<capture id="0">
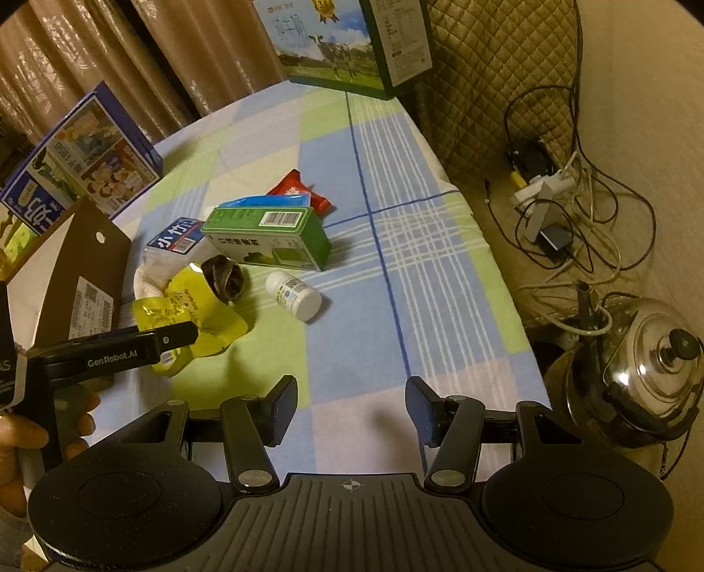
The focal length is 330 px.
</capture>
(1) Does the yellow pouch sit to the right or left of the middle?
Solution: Left.
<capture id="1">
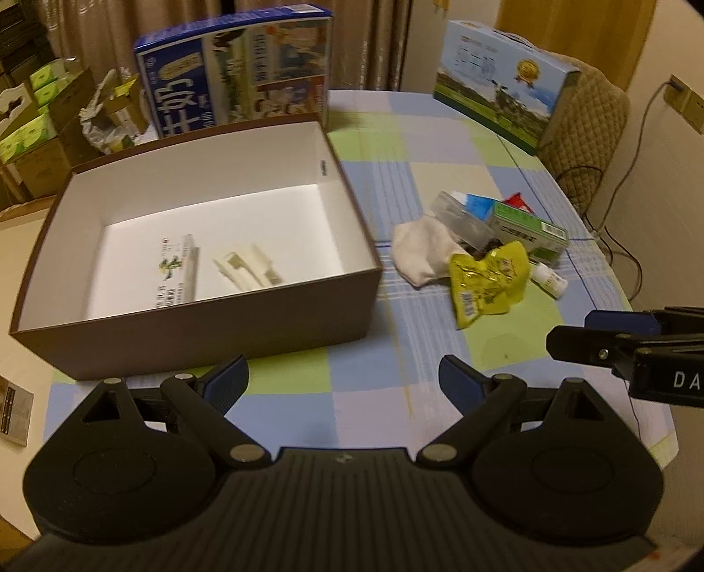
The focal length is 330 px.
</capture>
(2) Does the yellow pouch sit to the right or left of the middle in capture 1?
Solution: Right.
